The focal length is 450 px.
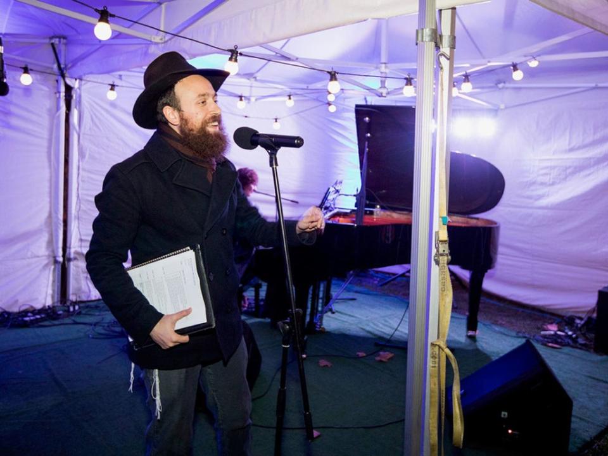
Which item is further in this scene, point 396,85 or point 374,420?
point 396,85

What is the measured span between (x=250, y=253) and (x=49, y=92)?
3217mm

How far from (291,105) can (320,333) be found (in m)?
3.93

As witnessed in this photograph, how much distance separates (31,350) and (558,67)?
6991 millimetres

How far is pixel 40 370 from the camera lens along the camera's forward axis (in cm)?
394

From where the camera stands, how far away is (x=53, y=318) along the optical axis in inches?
213

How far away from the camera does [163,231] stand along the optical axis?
1.77m

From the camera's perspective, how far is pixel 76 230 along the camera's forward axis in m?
5.93

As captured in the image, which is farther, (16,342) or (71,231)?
(71,231)

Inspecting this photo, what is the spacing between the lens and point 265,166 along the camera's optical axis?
773 cm

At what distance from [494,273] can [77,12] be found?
6410mm

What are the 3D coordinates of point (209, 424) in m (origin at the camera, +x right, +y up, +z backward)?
(-0.66, -1.37, -3.16)

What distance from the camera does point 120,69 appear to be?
4812 millimetres

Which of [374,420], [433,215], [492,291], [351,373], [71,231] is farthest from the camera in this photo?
[492,291]

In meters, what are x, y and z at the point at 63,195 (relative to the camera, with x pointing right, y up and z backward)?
(-3.08, 0.42, -5.81)

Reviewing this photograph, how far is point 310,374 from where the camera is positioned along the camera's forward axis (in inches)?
158

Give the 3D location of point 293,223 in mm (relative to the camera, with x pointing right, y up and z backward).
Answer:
(-48, 20, -2086)

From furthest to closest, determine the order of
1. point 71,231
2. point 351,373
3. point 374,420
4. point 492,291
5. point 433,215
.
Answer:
point 492,291, point 71,231, point 351,373, point 374,420, point 433,215

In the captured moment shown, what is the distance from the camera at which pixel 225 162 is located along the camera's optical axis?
203cm

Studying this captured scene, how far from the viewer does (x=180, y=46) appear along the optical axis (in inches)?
158

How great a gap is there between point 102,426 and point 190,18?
3.24m

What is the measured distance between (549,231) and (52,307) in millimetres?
6719

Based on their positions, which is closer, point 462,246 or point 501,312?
point 462,246
